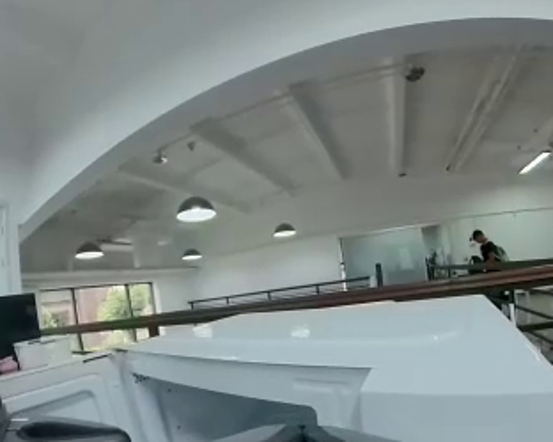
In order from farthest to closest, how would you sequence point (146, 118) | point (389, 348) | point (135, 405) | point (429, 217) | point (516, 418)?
point (429, 217), point (146, 118), point (135, 405), point (389, 348), point (516, 418)

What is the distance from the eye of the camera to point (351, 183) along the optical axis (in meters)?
5.913

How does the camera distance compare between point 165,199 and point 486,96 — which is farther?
point 165,199

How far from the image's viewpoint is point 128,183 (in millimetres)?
4557

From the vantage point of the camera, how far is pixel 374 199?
5658 mm

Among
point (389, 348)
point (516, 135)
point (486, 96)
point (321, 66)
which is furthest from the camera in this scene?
point (516, 135)

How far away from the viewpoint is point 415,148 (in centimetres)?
483.7

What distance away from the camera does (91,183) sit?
2073mm

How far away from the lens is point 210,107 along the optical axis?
1.565 meters

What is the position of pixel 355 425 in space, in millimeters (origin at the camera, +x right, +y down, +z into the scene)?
(46, 120, 125)

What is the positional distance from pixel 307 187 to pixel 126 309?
485.9 centimetres

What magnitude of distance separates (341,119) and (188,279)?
4657 millimetres

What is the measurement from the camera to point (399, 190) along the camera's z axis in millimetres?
5480

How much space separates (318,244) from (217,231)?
231.8 centimetres

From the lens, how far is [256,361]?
0.571ft

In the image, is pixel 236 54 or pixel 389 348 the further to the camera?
pixel 236 54

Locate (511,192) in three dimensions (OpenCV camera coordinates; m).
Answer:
(4.754, -0.838, 4.443)

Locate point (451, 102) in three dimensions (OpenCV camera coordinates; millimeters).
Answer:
(2495, -1881, 3493)

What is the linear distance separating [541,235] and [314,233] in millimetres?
4860

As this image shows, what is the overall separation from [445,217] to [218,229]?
16.205 ft

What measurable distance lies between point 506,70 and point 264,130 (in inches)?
135.36

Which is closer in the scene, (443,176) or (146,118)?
(146,118)

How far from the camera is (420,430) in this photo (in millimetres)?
81
